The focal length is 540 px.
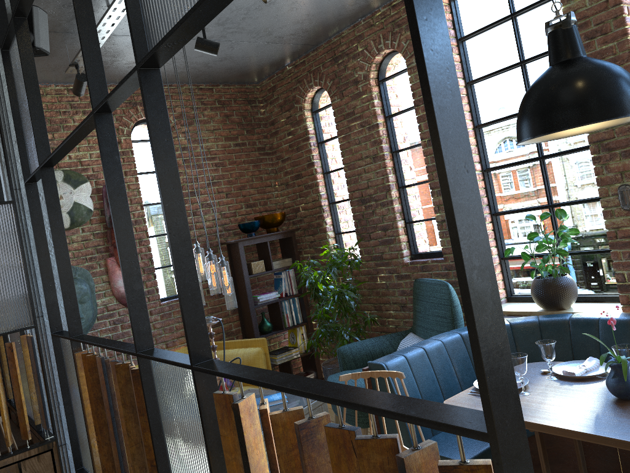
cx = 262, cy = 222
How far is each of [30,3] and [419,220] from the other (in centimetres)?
344

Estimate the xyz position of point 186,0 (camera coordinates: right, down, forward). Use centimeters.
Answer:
(-15, -42, 103)

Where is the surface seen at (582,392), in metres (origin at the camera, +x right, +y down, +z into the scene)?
(1.51, 0.80, 2.56)

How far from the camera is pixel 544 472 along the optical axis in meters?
2.60

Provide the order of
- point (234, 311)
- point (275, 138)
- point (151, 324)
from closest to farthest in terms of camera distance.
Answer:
point (151, 324) → point (234, 311) → point (275, 138)

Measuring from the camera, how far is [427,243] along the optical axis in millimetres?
4559

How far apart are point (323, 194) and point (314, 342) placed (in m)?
1.50

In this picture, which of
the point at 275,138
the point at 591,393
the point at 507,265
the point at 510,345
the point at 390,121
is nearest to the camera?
the point at 591,393

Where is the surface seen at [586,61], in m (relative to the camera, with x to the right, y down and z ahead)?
(1.33, -0.66, 2.24)

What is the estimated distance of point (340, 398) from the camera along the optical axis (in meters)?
0.77

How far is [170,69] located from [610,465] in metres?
4.37

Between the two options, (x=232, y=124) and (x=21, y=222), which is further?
(x=232, y=124)

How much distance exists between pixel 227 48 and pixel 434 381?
3176mm

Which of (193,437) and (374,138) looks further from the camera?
(374,138)

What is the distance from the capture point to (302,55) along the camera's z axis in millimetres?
5302

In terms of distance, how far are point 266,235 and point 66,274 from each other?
338 cm

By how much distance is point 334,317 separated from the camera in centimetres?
458

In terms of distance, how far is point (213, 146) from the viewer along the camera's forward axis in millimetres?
5582

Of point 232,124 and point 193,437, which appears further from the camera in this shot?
point 232,124

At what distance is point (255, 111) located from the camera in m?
5.93

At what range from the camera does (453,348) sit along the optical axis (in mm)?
3390

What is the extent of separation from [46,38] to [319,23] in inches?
90.4

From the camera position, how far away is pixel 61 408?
122 inches
